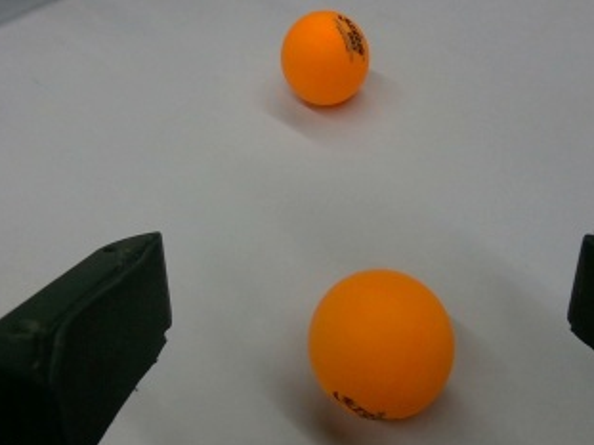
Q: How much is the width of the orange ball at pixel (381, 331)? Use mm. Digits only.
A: 37
